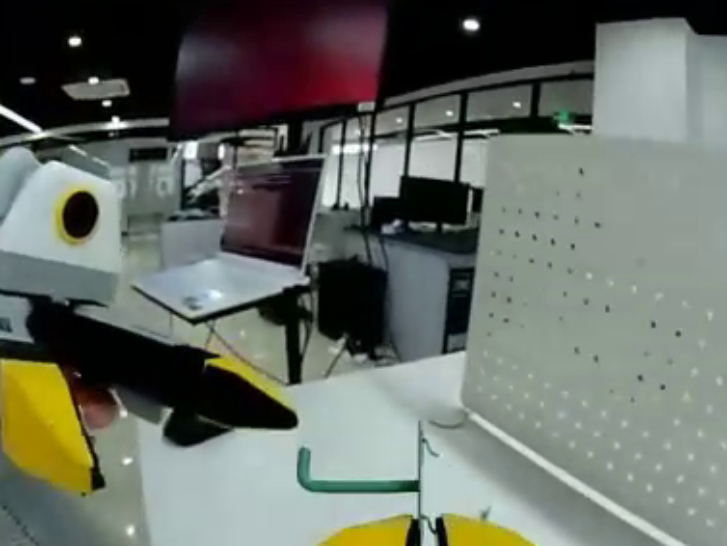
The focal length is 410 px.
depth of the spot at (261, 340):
9 feet
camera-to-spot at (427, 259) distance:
8 feet
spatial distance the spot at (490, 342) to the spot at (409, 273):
7 feet
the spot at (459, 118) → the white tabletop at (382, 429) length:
15 feet
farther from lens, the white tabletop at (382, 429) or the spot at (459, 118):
the spot at (459, 118)
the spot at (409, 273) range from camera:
8 feet
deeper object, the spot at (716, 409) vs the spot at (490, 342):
the spot at (490, 342)
